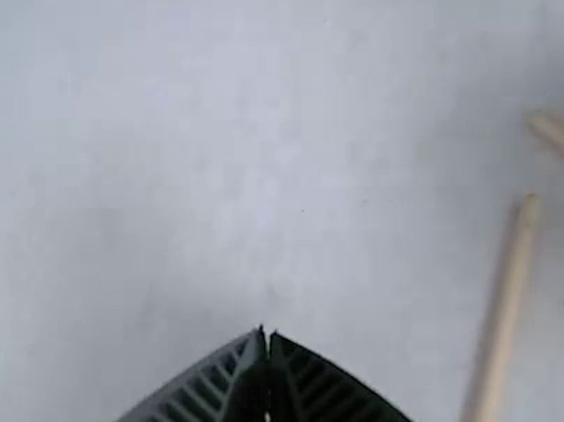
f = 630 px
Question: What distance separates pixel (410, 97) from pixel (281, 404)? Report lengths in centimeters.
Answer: Around 10.5 cm.

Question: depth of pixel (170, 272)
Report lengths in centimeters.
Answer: Somewhere near 18.1 cm.

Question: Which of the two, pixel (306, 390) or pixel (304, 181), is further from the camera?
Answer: Pixel (304, 181), by depth.

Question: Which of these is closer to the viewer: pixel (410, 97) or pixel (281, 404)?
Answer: Pixel (281, 404) is nearer.

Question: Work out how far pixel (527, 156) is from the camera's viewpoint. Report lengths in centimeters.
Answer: Looks like 17.0 cm.

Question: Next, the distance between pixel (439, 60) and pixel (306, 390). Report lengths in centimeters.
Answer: Looks like 11.6 cm.

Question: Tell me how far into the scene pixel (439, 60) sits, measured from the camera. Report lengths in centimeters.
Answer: It's roughly 18.8 cm from the lens.

